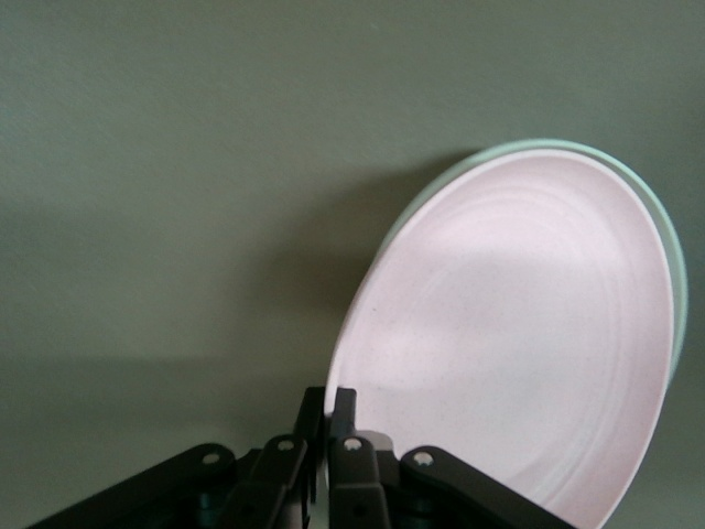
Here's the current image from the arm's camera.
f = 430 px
[INFO] the point at (548, 112) depth: 23.2 centimetres
[INFO] the point at (155, 181) depth: 18.9 centimetres
[INFO] the point at (639, 507) depth: 28.8 centimetres
[INFO] the point at (210, 290) depth: 20.2 centimetres
[INFO] the point at (28, 482) depth: 19.4 centimetres
[INFO] the point at (586, 76) depth: 23.4 centimetres
